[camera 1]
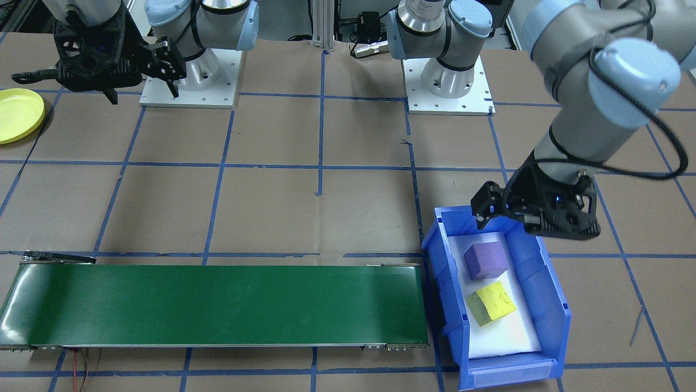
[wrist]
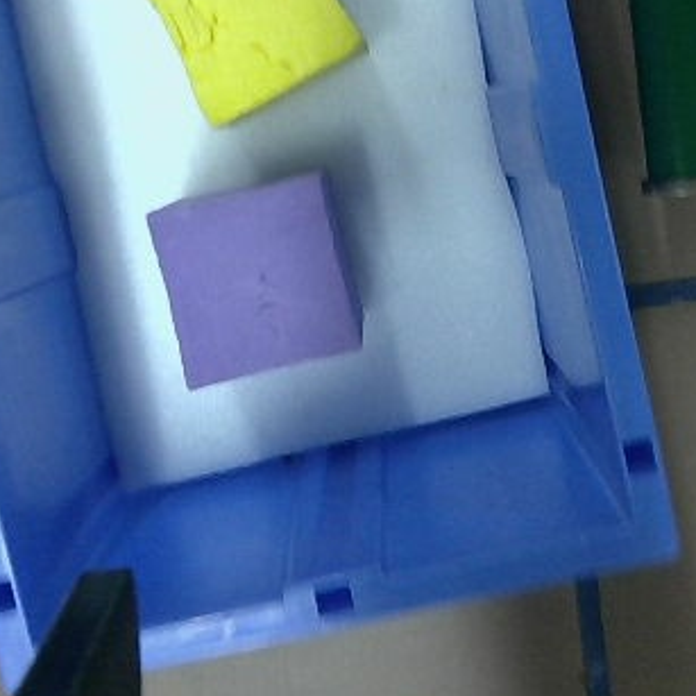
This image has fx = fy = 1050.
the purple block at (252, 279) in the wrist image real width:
58 mm.
